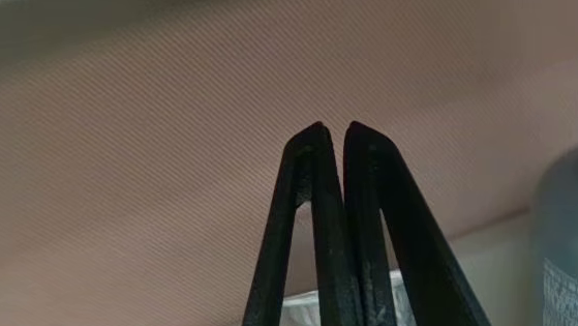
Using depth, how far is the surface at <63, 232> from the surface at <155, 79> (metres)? approximately 0.068 metres
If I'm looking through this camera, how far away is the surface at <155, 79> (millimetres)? approximately 220 millimetres
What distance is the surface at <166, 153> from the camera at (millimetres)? approximately 237 millimetres
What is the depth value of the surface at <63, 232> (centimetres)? approximately 24.1 centimetres
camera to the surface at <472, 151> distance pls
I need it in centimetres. approximately 27.4 centimetres
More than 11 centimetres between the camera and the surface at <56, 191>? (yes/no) yes
